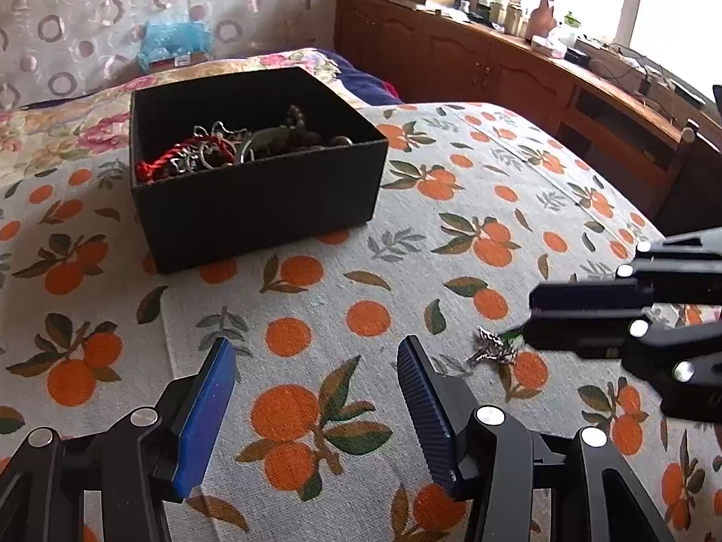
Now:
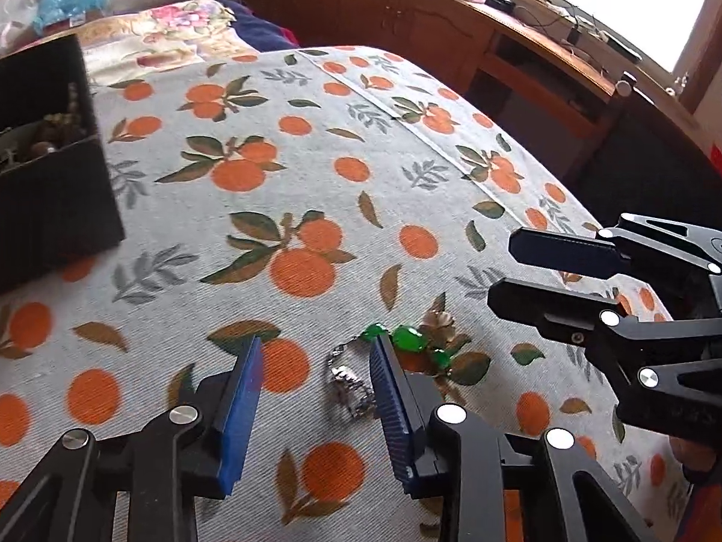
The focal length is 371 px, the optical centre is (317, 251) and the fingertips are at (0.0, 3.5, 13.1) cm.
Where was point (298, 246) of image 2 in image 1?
[486, 237]
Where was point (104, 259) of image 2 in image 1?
[355, 233]
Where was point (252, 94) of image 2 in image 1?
[423, 135]
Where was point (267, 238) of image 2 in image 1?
[466, 230]
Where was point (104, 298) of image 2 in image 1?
[364, 256]
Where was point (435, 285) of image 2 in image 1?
[569, 269]
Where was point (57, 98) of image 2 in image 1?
[280, 116]
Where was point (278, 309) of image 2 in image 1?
[483, 272]
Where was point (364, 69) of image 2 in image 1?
[493, 122]
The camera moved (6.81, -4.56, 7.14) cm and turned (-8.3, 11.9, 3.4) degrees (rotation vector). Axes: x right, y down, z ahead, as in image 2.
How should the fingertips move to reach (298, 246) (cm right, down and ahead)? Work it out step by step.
Match in image 1: (486, 237)
Lens distortion: too large to triangulate
Depth by eye: about 16.4 cm
Right of the camera = (x - centre x) * depth / focal length = (298 - 317) * 16.4 / 371 = -0.8 cm
Down from the camera = (y - centre y) * depth / focal length = (246 - 251) * 16.4 / 371 = -0.2 cm
From the fingertips = (right, down, depth) - fingertips = (-0.8, -0.2, 16.4) - (0.0, 3.5, 13.1) = (-0.8, -3.7, 3.3) cm
Would closing now pinch that exact spot? no
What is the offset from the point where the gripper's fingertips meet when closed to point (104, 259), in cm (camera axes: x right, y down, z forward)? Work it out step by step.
Match in image 1: (355, 233)
Lens distortion: too large to triangulate
Depth by eye: about 14.0 cm
Right of the camera: about -9.1 cm
Down from the camera: about 0.3 cm
From the fingertips = (right, down, depth) - fingertips = (-9.1, 0.3, 14.0) - (0.0, 3.5, 13.1) = (-9.1, -3.2, 0.9) cm
Would closing now pinch that exact spot? no
